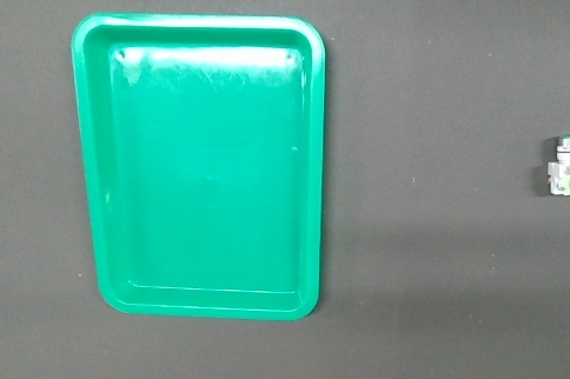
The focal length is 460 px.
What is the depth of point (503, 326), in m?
0.564
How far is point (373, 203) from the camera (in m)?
0.528
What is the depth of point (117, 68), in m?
0.498
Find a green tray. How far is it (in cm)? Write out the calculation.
Position in the image: (203, 106)
Opposite edges: (192, 315), (199, 16)
Span in pixels = sqrt((199 - 192)^2 + (315 - 16)^2) = 299 px
Actual span: about 32.8 cm
Distance from the camera = focal length * actual span / span in pixels = 460 * 32.8 / 299 = 50.5 cm
